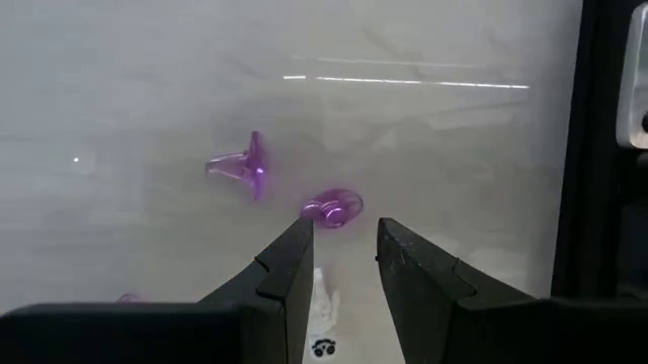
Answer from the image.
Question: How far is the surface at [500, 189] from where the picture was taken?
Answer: 13.4 cm

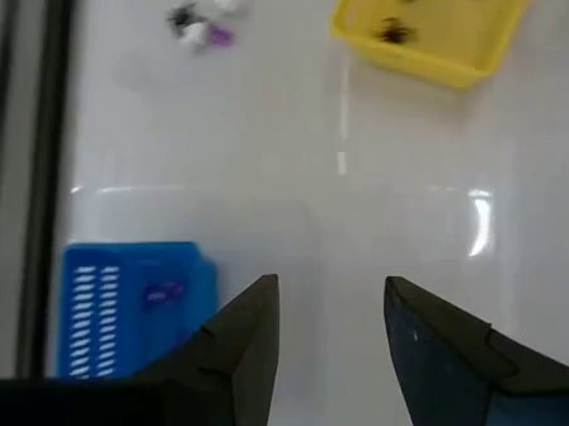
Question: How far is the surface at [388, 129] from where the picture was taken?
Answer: 31.4 cm

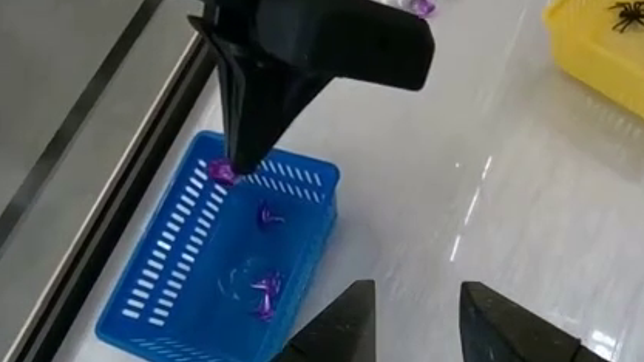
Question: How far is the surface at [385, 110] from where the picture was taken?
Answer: 39.7 cm

